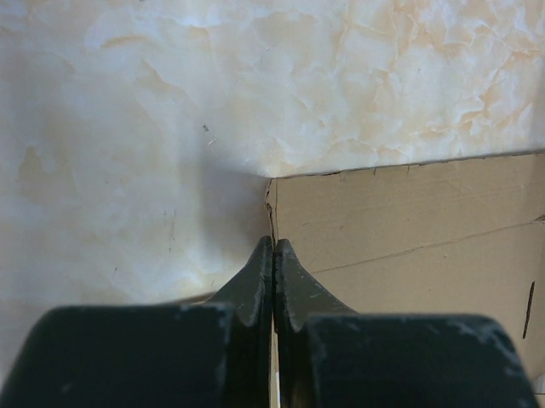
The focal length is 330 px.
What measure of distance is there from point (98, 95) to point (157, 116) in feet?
0.080

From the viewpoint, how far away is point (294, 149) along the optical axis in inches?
7.10

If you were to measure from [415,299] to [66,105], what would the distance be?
24.5cm

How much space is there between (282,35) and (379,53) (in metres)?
0.061

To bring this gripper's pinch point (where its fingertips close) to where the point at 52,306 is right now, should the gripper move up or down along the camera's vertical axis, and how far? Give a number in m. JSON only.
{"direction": "down", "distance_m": 0.027}

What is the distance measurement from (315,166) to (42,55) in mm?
133

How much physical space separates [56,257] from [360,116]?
17.1 cm

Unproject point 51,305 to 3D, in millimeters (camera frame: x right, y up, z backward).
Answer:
(-101, -45, -148)

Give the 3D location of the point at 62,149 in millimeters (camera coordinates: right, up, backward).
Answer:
(-89, 23, -137)

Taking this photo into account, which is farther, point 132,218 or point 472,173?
point 472,173

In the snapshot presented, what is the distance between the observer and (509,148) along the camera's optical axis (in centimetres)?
25.3

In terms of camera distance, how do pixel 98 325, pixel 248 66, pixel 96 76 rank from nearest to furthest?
1. pixel 98 325
2. pixel 96 76
3. pixel 248 66

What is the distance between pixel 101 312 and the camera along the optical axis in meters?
0.034

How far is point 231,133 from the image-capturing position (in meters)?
0.165

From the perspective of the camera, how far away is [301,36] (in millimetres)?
169

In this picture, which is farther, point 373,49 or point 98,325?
point 373,49

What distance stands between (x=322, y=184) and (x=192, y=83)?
0.288 ft

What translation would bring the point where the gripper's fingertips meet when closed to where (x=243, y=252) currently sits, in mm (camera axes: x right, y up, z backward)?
(-19, -7, -31)

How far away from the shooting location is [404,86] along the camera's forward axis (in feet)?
0.660

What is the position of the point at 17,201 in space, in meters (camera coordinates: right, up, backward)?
(-0.106, 0.001, -0.135)

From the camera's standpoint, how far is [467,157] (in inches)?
9.32

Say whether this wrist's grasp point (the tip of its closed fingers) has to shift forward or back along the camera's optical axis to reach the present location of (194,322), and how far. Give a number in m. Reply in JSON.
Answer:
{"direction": "back", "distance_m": 0.116}

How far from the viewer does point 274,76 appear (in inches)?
6.59

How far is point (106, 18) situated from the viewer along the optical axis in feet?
0.440

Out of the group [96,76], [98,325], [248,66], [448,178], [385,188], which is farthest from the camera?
[448,178]

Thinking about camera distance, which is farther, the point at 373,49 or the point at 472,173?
the point at 472,173

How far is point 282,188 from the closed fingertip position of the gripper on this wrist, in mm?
43
